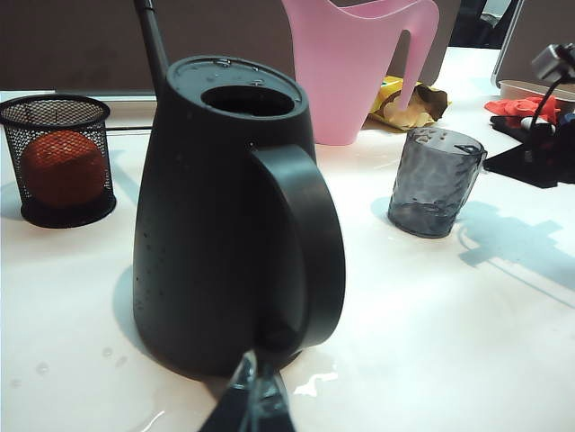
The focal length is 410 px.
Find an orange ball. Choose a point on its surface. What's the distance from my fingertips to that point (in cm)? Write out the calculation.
Where the fingertips would meet: pixel (255, 380), depth ~ 9.5 cm
Orange ball: pixel (63, 164), depth ~ 35.4 cm
Forward = object depth - fingertip depth = 35.4 - 9.5 = 25.9 cm
Right of the fingertips ~ -19.1 cm
Down from the fingertips ~ -8.3 cm
Straight-line distance = sqrt(forward**2 + right**2 + down**2) = sqrt(25.9**2 + (-19.1)**2 + (-8.3)**2) = 33.2 cm
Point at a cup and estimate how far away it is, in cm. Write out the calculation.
Position in the image: (442, 159)
Opposite edges: (421, 236), (450, 131)
Apparent size = sqrt((450 - 421)**2 + (236 - 131)**2) = 109 px
Actual size ~ 11.5 cm
Distance = focal length * actual size / apparent size = 410 * 11.5 / 109 = 43.3 cm
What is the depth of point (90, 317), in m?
0.293
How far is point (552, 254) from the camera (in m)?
0.437
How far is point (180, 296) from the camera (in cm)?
23.6
